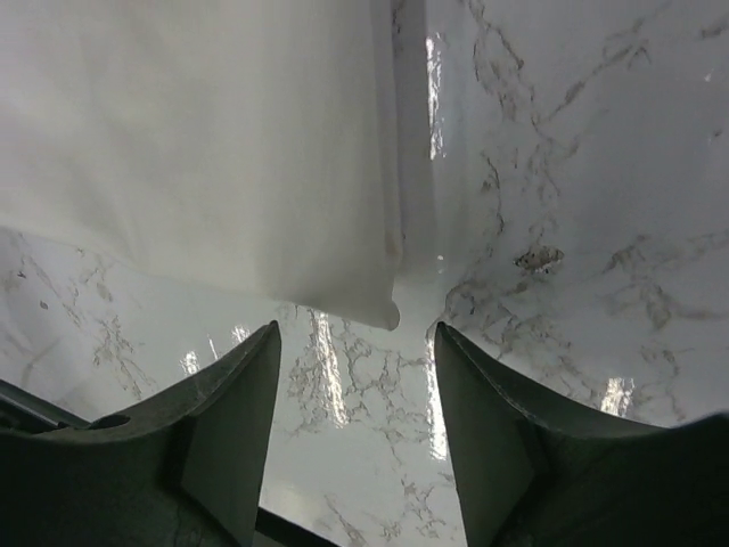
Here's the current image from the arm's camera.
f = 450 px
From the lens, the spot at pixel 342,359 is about 192 millimeters away.
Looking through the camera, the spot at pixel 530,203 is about 122 millimeters away.
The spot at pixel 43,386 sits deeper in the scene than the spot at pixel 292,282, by 260 millimeters.
